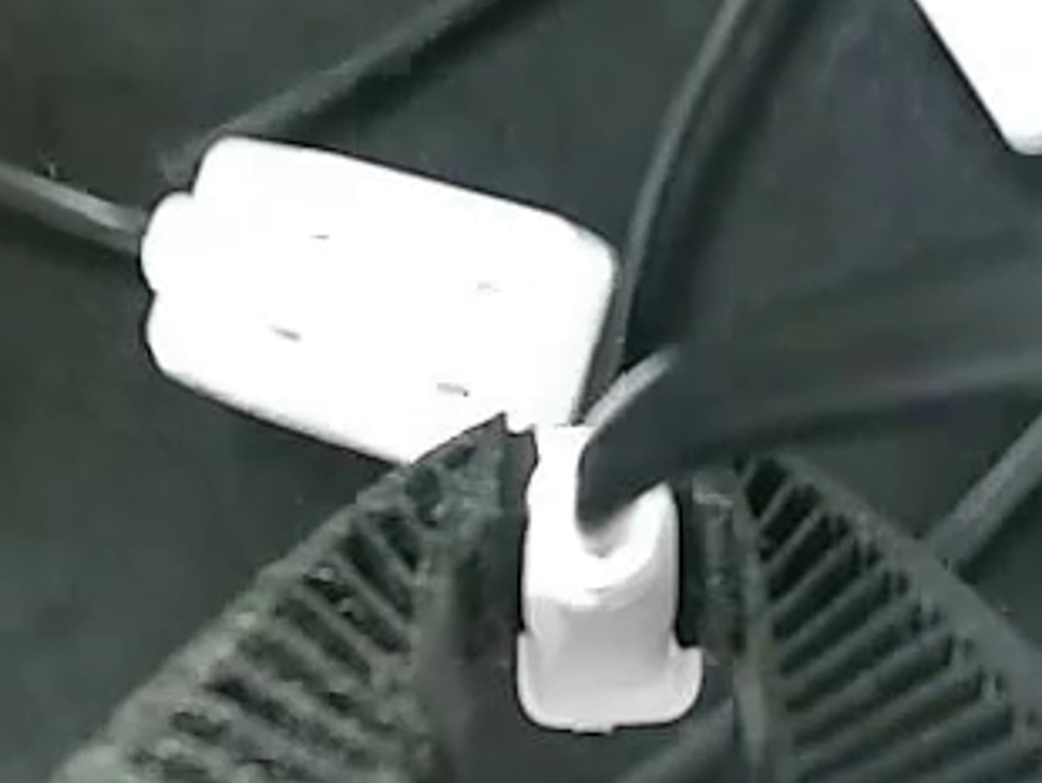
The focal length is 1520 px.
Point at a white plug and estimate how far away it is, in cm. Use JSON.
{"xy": [599, 609], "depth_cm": 11.9}
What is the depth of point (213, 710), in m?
0.096
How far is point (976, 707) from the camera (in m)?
0.097
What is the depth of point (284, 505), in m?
0.190
